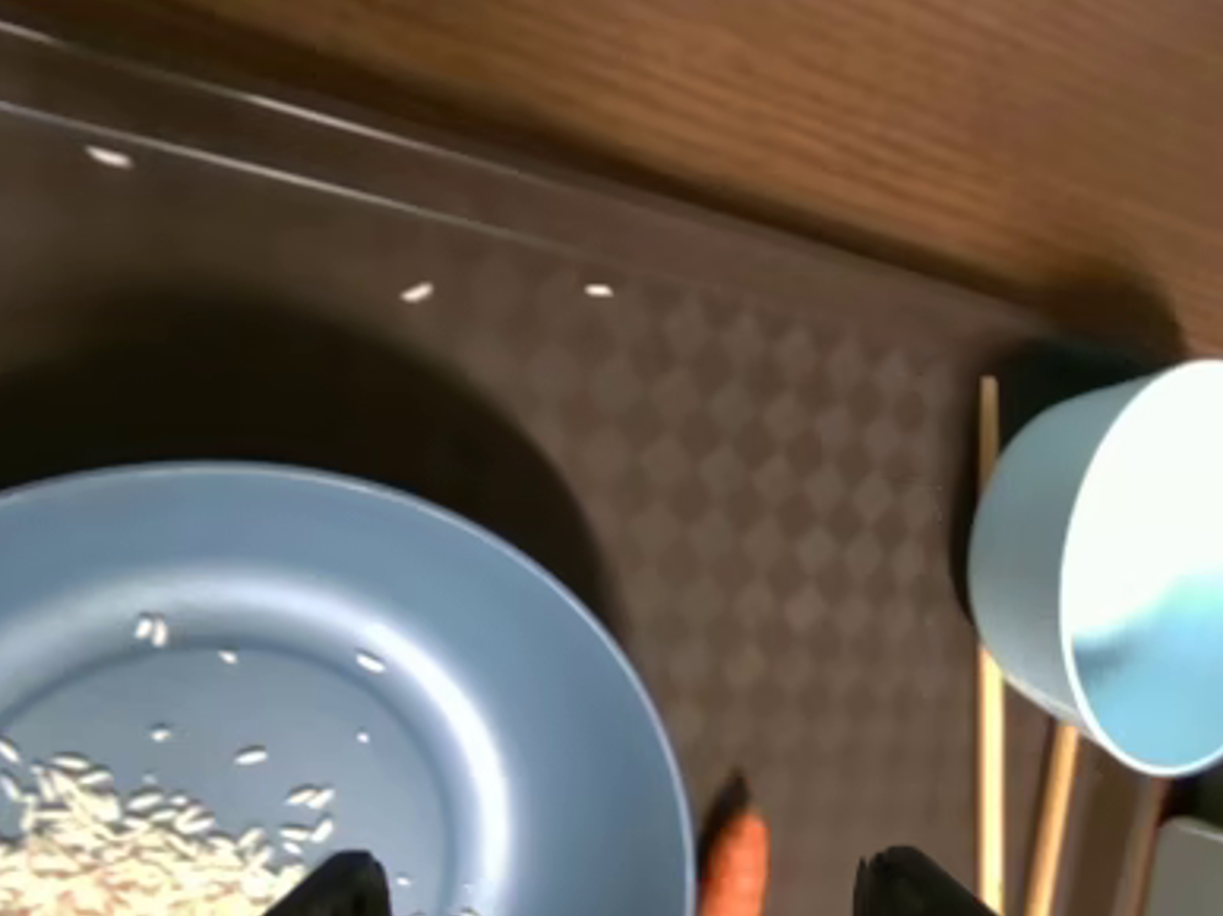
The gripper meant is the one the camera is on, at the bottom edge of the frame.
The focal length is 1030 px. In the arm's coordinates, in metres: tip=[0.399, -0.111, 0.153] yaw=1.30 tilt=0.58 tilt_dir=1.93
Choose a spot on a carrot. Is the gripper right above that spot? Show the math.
Carrot: pixel (741, 854)
Where the gripper would land: (306, 610)
Error right in the image ~ 0.112 m
Error up in the image ~ -0.077 m
Image right, in the arm's axes = (cos(yaw), sin(yaw)) = (cos(1.30), sin(1.30)) = (0.267, 0.964)
Image up, in the arm's axes = (-sin(yaw), cos(yaw)) = (-0.964, 0.267)
Move = error right * image right + error up * image up = 0.112 * (0.267, 0.964) + (-0.077) * (-0.964, 0.267) = (0.104, 0.087) m
Target = tip + move = (0.399, -0.111) + (0.104, 0.087) = (0.503, -0.024) m
Length of the move = sqrt(0.104**2 + 0.087**2) = 0.136 m
Lined up (within 0.02 m)? 0.136 >= 0.02, so no
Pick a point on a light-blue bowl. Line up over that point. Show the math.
Light-blue bowl: pixel (1148, 510)
Where the gripper would land: (306, 610)
Error right in the image ~ 0.270 m
Error up in the image ~ 0.012 m
Image right, in the arm's axes = (cos(yaw), sin(yaw)) = (cos(1.30), sin(1.30)) = (0.267, 0.964)
Image up, in the arm's axes = (-sin(yaw), cos(yaw)) = (-0.964, 0.267)
Move = error right * image right + error up * image up = 0.270 * (0.267, 0.964) + 0.012 * (-0.964, 0.267) = (0.061, 0.263) m
Target = tip + move = (0.399, -0.111) + (0.061, 0.263) = (0.460, 0.152) m
Length of the move = sqrt(0.061**2 + 0.263**2) = 0.270 m
Already lined up (within 0.02 m)? 0.270 >= 0.02, so no
